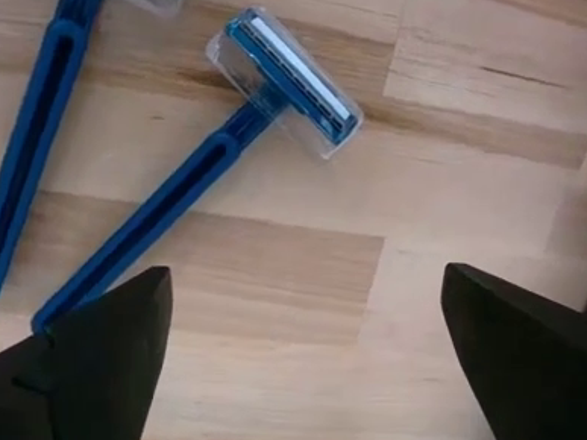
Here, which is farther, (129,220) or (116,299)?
(129,220)

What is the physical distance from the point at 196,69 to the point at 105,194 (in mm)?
46

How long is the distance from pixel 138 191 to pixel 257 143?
0.04 metres

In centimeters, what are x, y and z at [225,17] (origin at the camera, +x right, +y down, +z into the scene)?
(-1.8, -5.4, 13.0)

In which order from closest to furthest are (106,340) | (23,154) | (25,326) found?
(106,340) → (23,154) → (25,326)

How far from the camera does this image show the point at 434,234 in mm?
166

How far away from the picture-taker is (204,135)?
0.14 metres

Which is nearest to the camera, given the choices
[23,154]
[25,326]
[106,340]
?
[106,340]

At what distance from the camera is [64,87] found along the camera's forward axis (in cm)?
12.4

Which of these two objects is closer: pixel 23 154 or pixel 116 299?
pixel 116 299

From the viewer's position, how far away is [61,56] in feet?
0.40

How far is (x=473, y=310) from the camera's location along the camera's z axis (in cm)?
9.5

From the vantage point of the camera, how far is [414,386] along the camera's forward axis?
0.19m

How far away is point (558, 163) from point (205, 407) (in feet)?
0.48

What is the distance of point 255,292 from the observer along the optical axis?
6.47 inches

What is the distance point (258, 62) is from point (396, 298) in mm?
94

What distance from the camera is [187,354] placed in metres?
0.17

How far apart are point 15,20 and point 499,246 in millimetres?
161

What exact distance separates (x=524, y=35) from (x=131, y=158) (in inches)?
4.67

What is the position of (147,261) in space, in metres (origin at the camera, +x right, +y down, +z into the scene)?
(-0.046, 0.013, 0.154)

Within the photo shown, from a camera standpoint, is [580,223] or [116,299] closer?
[116,299]

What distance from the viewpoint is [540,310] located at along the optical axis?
8.3 centimetres

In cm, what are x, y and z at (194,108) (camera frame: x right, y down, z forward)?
(-2.8, -3.2, 13.8)
